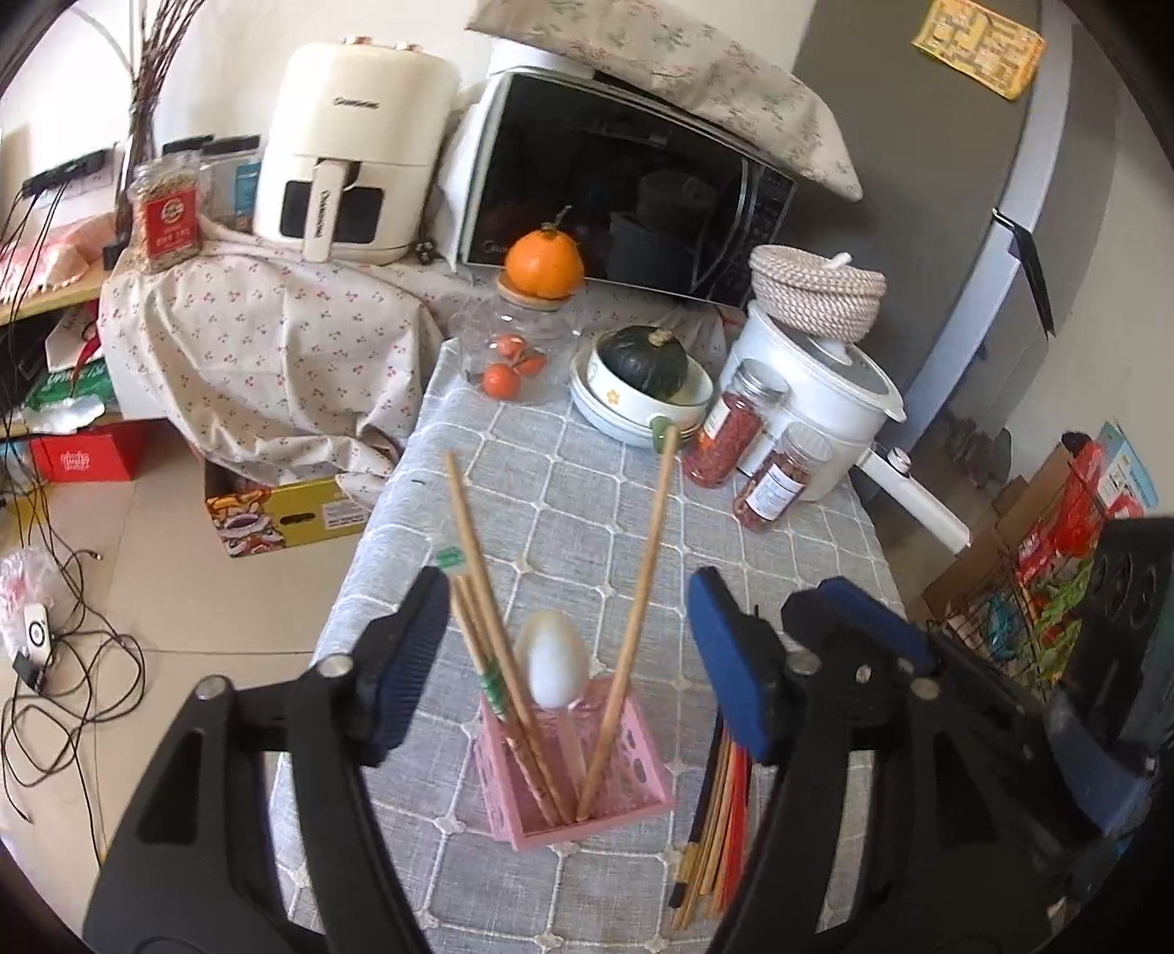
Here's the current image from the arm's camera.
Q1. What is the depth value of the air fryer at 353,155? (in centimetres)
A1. 38.4 centimetres

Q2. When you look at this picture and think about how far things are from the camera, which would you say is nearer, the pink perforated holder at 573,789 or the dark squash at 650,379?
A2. the pink perforated holder

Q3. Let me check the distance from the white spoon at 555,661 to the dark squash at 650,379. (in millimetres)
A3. 366 millimetres

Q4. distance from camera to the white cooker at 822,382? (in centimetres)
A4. 41.7 centimetres

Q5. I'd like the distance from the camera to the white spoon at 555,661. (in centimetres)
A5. 18.0 centimetres

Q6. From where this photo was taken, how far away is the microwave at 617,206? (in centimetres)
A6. 50.1 centimetres

